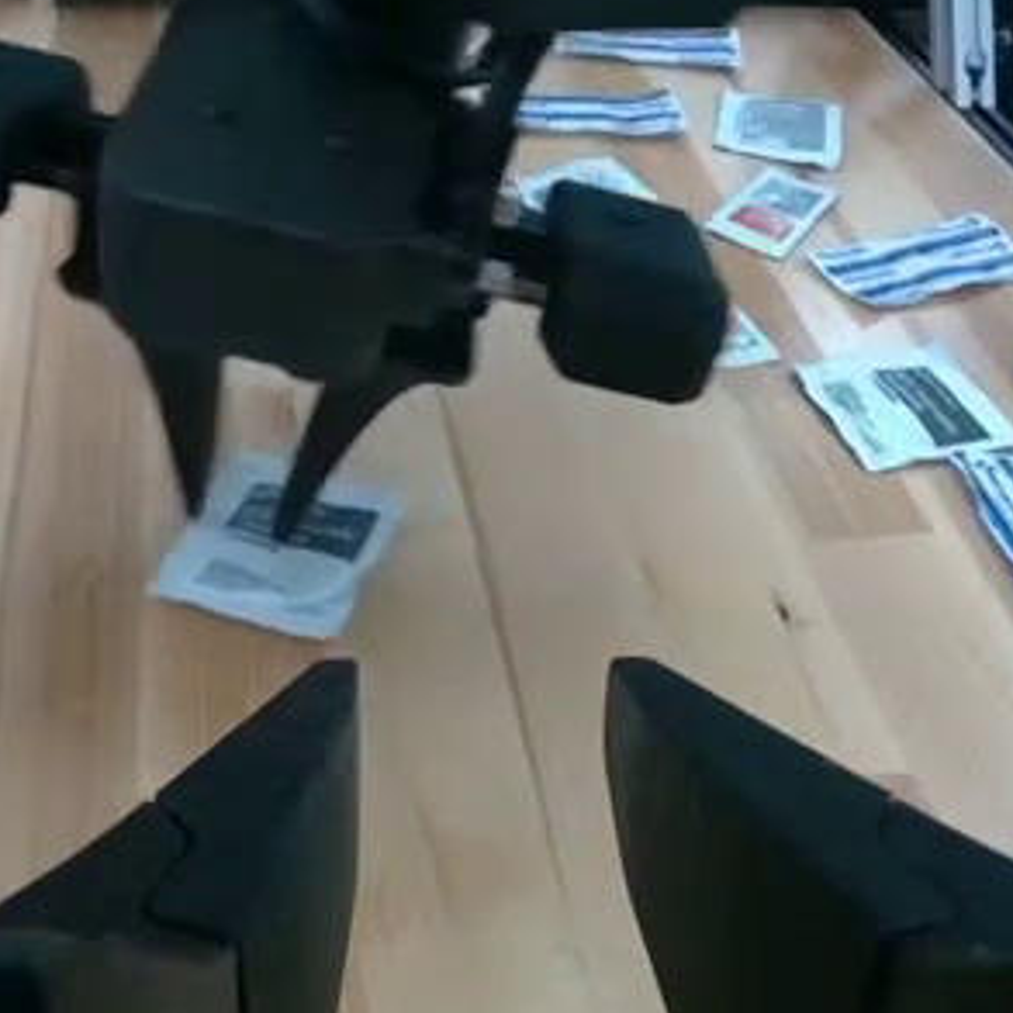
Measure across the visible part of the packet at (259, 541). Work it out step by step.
Real size ≈ 4.6 cm
Endpoints: (197, 521), (364, 576)
Size in the image = √((364 − 197)² + (576 − 521)²) = 176 px
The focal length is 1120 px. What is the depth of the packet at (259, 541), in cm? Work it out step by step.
Depth = focal length × real size ÷ size in the image = 1120 × 4.6 ÷ 176 = 29.3 cm
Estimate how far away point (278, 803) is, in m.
0.074
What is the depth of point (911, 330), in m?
0.389
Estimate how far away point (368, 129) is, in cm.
17.6
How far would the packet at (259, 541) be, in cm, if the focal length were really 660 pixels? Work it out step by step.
Depth = focal length × real size ÷ size in the image = 660 × 4.6 ÷ 176 = 17.2 cm
